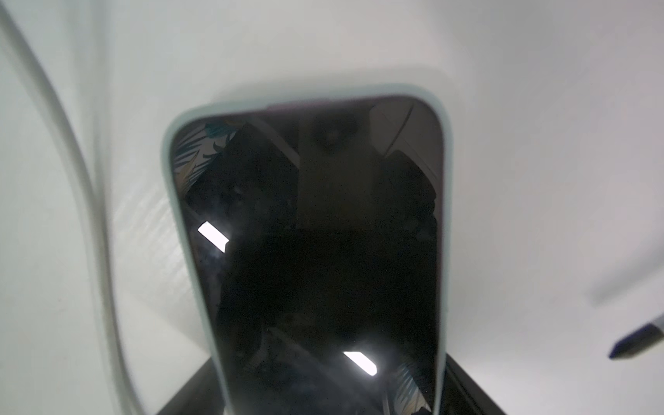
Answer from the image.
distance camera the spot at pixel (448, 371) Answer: About 8.1 centimetres from the camera.
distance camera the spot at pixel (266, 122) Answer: About 6.8 centimetres from the camera.
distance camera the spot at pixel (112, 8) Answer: About 6.5 centimetres from the camera.
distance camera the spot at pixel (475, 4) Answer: About 6.7 centimetres from the camera.
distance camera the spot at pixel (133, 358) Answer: About 9.4 centimetres from the camera.
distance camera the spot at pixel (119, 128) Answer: About 7.2 centimetres from the camera.
